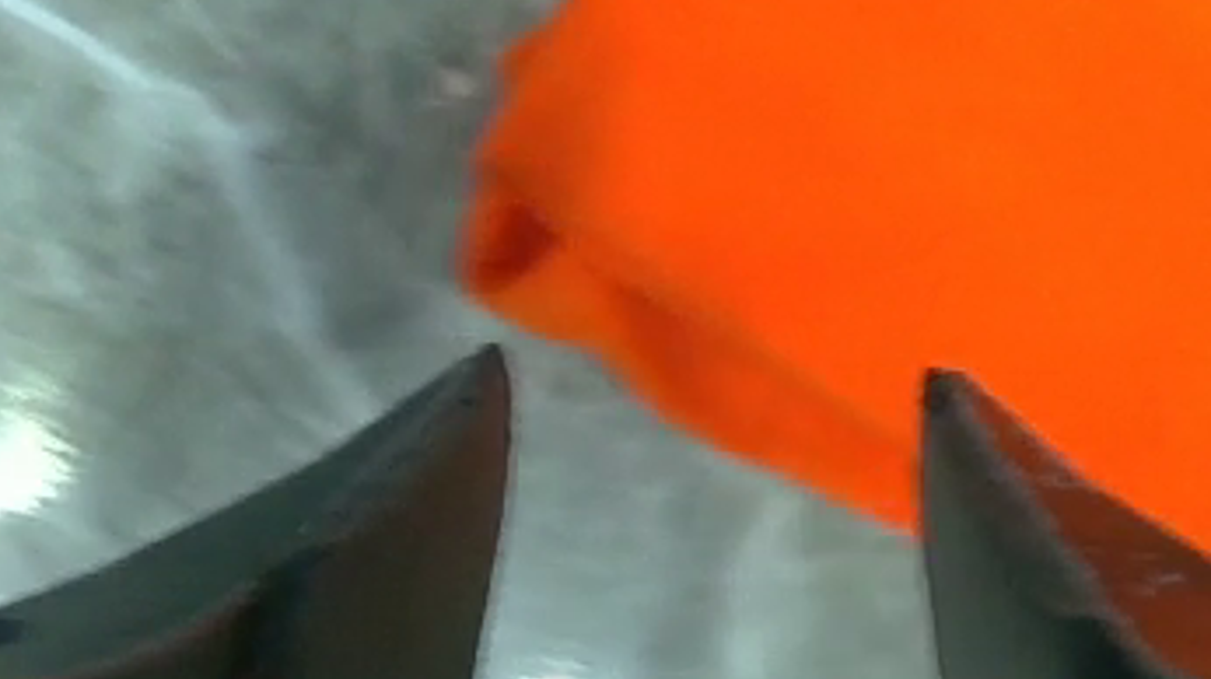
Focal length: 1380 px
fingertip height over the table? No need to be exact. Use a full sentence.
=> The fingertips are 13cm off the table.
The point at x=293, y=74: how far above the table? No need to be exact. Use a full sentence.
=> Measured up from the table, the point at x=293, y=74 is at 0cm.
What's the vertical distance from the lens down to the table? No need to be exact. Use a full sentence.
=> The camera is 27cm above the table.
